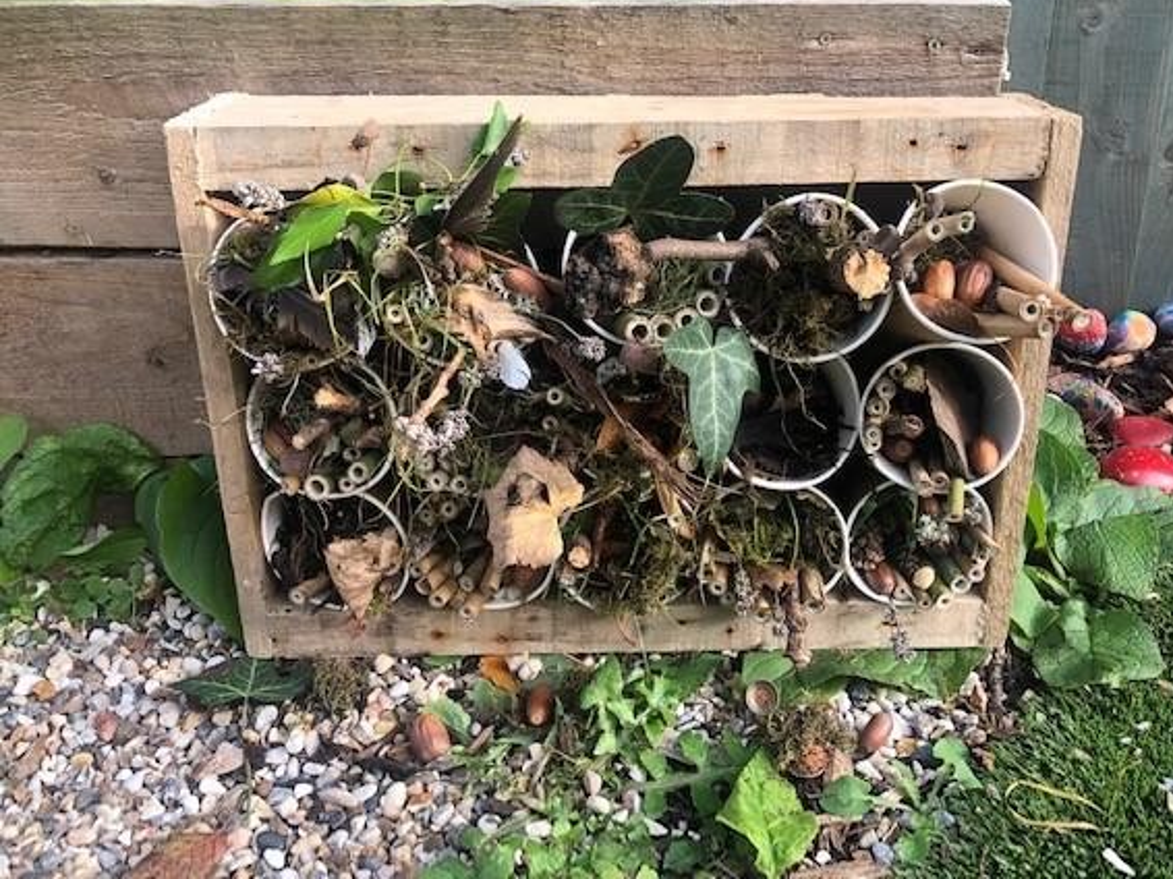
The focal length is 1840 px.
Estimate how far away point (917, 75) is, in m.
1.067
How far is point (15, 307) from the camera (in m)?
1.124
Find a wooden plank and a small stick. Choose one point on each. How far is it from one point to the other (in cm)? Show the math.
Wooden plank: at (631, 127), depth ≈ 96.0 cm
Small stick: at (1024, 278), depth ≈ 94.9 cm
Offset across the image ≈ 21.8 cm
Depth offset = 96.0 - 94.9 = 1.1 cm
Distance = sqrt(offset across the image^2 + depth offset^2) = sqrt(21.8^2 + 1.1^2) = 21.8 cm
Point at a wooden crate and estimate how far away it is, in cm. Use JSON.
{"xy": [577, 164], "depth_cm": 97.0}
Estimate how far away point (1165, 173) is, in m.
1.513
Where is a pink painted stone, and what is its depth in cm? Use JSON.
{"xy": [1145, 467], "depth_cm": 130.0}
